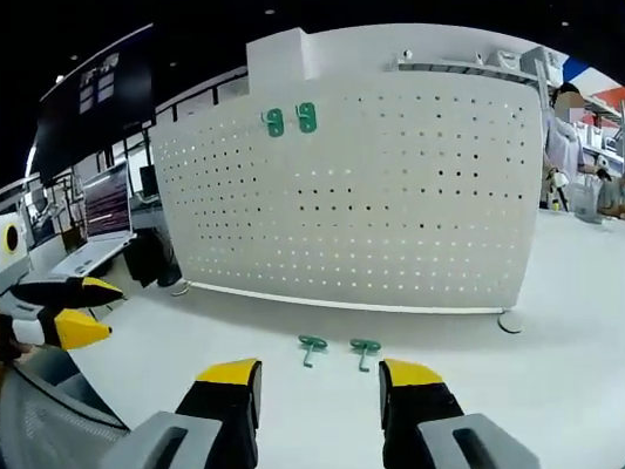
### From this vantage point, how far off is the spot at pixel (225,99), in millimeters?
3466 millimeters

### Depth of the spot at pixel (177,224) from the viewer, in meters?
0.491 meters

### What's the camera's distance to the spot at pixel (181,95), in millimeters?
3650 millimeters

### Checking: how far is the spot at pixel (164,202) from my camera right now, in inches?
19.1 inches

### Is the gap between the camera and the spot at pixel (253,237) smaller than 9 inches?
no

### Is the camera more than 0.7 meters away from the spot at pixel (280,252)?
no

